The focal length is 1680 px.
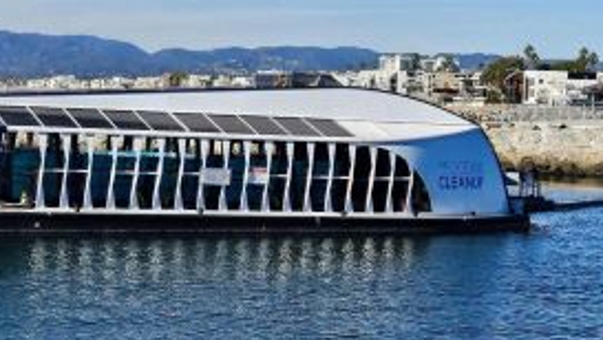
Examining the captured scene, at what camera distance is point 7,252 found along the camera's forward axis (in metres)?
57.3

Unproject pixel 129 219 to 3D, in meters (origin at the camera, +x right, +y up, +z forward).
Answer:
(-6.61, -1.90, 64.14)

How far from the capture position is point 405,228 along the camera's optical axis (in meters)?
69.4

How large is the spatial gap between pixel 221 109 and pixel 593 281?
19.2 meters

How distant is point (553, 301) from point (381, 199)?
1897 cm

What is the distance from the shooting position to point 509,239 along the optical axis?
69.4m

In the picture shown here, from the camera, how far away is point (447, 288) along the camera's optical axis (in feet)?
176

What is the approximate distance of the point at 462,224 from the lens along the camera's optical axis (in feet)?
233

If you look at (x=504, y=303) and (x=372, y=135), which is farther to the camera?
(x=372, y=135)

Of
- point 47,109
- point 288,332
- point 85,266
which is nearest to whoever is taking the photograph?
point 288,332

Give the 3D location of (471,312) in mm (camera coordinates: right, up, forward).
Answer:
(4940, -4140, 48742)

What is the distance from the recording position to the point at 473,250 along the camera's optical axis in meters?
64.9

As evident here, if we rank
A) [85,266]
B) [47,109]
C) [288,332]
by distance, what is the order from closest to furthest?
[288,332] < [85,266] < [47,109]

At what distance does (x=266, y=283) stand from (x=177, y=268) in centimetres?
395

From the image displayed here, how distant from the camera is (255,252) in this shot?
61.0m

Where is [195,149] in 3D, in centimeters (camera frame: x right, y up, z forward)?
(-420, 83, 6643)

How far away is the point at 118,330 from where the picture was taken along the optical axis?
43.0 meters

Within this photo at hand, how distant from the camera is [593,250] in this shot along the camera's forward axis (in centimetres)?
6637

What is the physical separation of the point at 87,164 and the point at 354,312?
19187mm

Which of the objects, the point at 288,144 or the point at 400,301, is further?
the point at 288,144

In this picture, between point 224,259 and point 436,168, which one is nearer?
point 224,259

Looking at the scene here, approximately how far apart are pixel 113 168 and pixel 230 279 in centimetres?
1251

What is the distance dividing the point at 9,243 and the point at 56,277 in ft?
25.7
